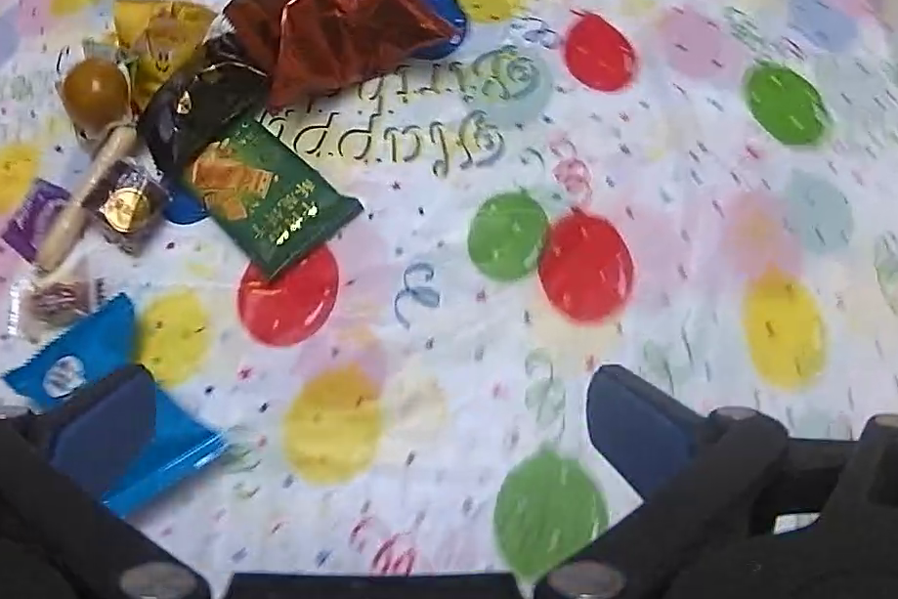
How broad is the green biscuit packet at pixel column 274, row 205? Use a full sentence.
Width-wise, the green biscuit packet at pixel column 274, row 205 comes in at 48 mm.
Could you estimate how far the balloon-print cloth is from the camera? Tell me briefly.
The balloon-print cloth sits 301 mm from the camera.
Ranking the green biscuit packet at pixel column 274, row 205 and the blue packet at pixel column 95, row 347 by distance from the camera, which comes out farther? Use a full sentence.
Of the green biscuit packet at pixel column 274, row 205 and the blue packet at pixel column 95, row 347, the one sitting further away is the green biscuit packet.
